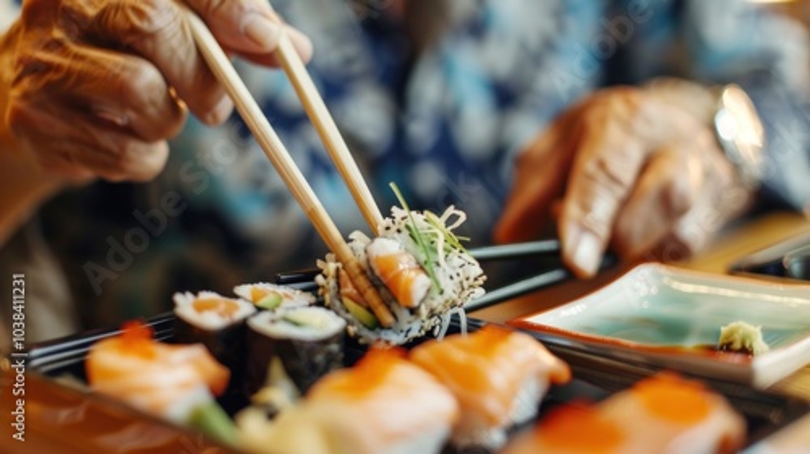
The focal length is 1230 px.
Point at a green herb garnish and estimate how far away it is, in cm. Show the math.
Position in the image: (417, 237)
Endpoints: (392, 182), (439, 287)
Span in pixels = sqrt((439 - 392)**2 + (287 - 182)**2) = 115 px
True span ~ 3.8 cm
Depth = focal length * true span / span in pixels = 1230 * 3.8 / 115 = 40.6 cm
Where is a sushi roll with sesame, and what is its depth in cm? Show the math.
Position in the image: (405, 276)
Endpoints: (331, 308), (465, 250)
Span in pixels = sqrt((465 - 331)**2 + (308 - 250)**2) = 146 px
True span ~ 4.8 cm
Depth = focal length * true span / span in pixels = 1230 * 4.8 / 146 = 40.4 cm
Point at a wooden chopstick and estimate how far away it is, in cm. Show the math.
Position in the image: (285, 162)
Endpoints: (179, 4), (389, 325)
Span in pixels = sqrt((389 - 179)**2 + (325 - 4)**2) = 384 px
True span ~ 13.0 cm
Depth = focal length * true span / span in pixels = 1230 * 13.0 / 384 = 41.6 cm
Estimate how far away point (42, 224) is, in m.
0.55
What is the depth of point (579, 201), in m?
0.62
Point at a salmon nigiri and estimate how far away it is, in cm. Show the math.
Position in the image: (161, 378)
Endpoints: (91, 349), (232, 428)
Span in pixels = sqrt((232 - 91)**2 + (428 - 349)**2) = 162 px
True span ~ 4.6 cm
Depth = focal length * true span / span in pixels = 1230 * 4.6 / 162 = 34.9 cm
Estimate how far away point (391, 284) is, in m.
0.40
